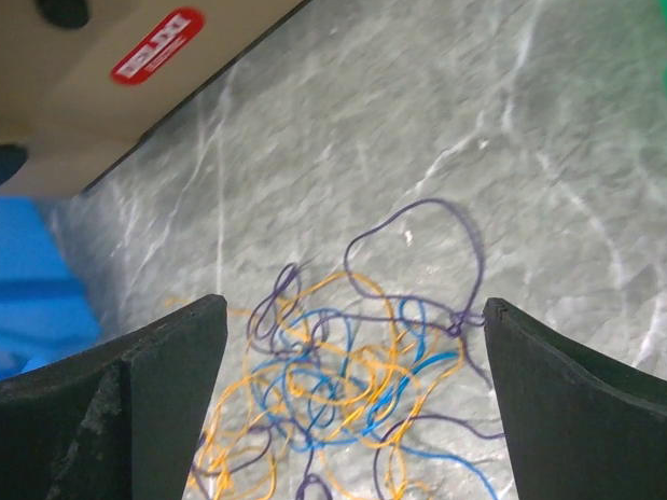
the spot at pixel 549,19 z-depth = 25.3 cm
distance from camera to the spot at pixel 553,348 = 9.4 cm
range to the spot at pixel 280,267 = 34.2 cm
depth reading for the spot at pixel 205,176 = 37.9 cm
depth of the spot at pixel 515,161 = 26.1 cm
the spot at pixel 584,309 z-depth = 24.3 cm
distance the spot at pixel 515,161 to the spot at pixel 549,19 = 8.1 cm
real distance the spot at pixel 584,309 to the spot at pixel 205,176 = 28.8 cm
